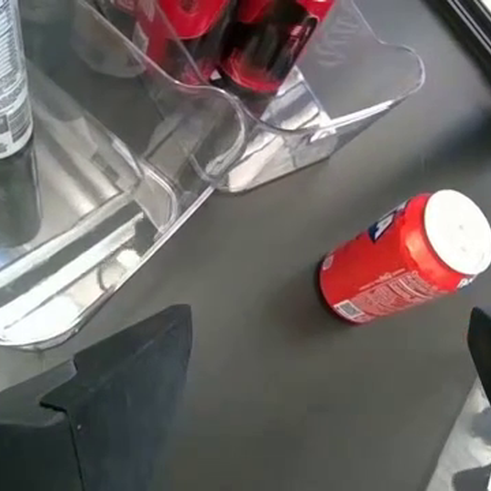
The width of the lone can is 2.3 in.
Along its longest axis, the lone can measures 5.1 in.
